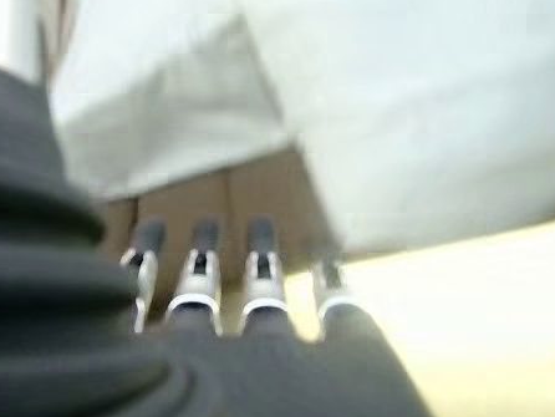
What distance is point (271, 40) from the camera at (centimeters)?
Maybe 37.7 cm.
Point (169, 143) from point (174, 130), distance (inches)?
Straight line: 1.2 in.
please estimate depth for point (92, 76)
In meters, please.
Point (92, 76) sits about 0.470 m away.
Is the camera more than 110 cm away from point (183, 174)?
No
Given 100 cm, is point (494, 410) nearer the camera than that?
Yes
